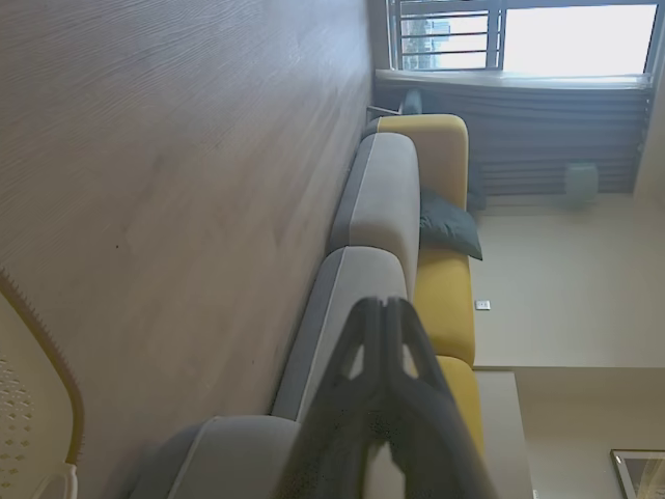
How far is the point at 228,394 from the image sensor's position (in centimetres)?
123.0

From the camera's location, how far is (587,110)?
372.2cm

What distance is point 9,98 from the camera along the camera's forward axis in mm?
647

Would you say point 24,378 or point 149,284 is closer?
point 24,378

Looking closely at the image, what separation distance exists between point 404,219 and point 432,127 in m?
1.091

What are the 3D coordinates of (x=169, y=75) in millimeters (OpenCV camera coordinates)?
(-304, -328, 1001)

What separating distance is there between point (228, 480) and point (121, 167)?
51.0cm

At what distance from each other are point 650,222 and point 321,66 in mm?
3092

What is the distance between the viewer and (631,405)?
2.806 m

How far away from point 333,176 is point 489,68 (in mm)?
2197

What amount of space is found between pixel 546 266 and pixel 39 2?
3334mm

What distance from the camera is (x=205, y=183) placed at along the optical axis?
45.17 inches

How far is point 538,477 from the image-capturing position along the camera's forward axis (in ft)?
8.266

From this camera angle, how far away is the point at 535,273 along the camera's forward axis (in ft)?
11.061

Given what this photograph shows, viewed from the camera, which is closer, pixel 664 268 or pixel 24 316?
pixel 24 316

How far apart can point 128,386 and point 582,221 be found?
3835 mm

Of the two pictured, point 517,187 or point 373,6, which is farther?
point 517,187

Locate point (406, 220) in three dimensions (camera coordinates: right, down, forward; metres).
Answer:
(0.331, -0.130, 2.283)

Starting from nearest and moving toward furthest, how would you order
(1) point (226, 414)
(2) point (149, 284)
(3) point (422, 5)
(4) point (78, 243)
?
(4) point (78, 243)
(2) point (149, 284)
(1) point (226, 414)
(3) point (422, 5)

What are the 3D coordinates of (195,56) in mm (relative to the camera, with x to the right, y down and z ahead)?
(-286, -406, 1111)

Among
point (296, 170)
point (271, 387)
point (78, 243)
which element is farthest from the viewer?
point (296, 170)

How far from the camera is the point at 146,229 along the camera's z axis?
92.2 cm

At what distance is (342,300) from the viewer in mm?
1731
